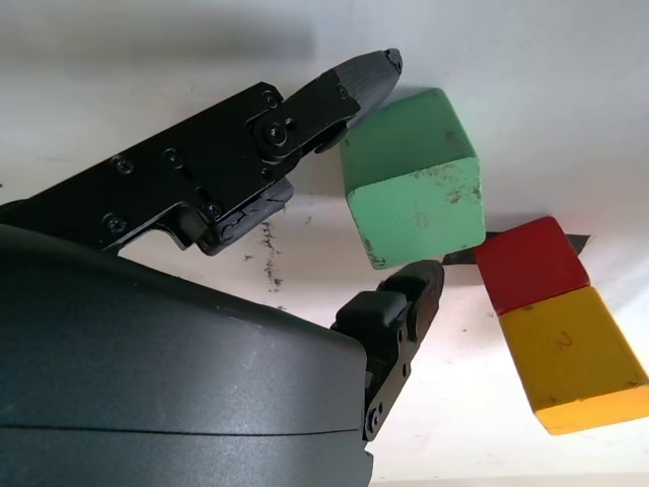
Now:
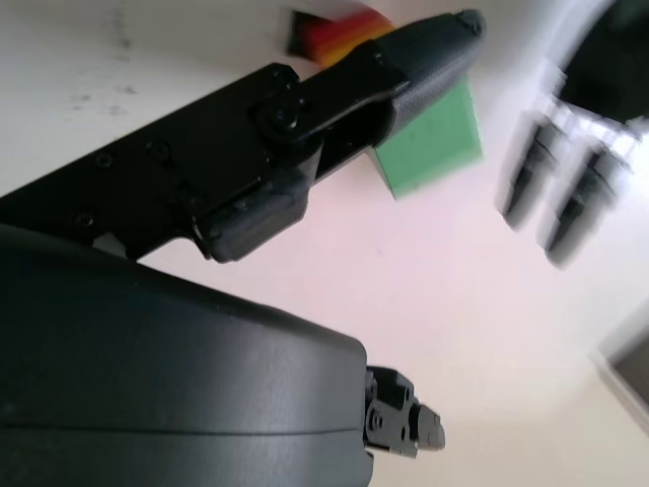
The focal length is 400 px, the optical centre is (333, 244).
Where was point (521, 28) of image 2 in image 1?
out of view
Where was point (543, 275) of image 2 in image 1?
out of view
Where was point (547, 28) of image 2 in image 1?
out of view
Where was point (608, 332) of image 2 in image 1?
out of view
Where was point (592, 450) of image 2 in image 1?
out of view
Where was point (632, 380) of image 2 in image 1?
out of view
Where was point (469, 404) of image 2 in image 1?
out of view
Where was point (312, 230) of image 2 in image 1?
[463, 386]
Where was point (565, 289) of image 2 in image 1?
out of view
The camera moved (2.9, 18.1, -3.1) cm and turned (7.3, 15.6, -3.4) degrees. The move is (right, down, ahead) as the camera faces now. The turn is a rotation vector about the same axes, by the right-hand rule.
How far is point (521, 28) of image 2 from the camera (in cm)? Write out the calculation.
Match in image 1: out of view, so can't triangulate
Estimated depth ≈ 30.0 cm
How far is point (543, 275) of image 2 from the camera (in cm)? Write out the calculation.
Match in image 1: out of view, so can't triangulate
Estimated depth ≈ 47.3 cm
